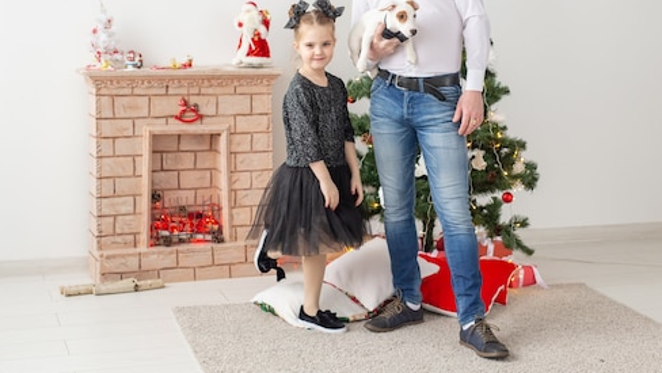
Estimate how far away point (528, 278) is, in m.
4.262
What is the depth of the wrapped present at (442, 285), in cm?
393.9
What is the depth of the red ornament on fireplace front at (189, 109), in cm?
453.9
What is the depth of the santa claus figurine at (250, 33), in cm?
459.8
